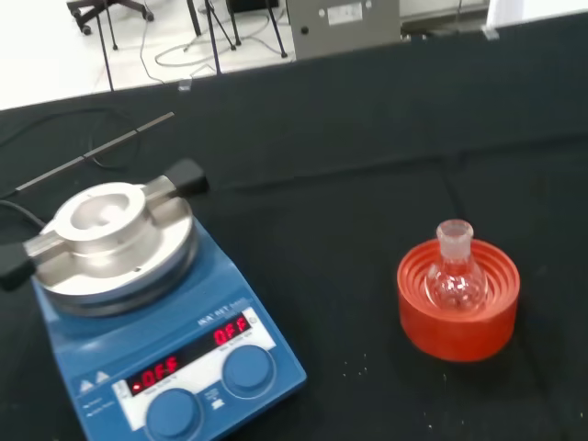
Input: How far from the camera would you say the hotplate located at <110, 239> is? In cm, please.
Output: About 46.0 cm.
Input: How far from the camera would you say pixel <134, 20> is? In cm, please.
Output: About 333.3 cm.
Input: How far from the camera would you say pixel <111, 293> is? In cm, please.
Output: About 45.2 cm.
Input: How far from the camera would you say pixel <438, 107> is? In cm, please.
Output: About 74.9 cm.
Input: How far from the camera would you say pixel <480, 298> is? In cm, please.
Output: About 44.7 cm.
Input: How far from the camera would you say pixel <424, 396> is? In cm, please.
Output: About 43.4 cm.
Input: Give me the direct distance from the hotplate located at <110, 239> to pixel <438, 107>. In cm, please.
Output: About 47.7 cm.
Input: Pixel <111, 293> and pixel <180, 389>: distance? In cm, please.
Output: About 9.7 cm.
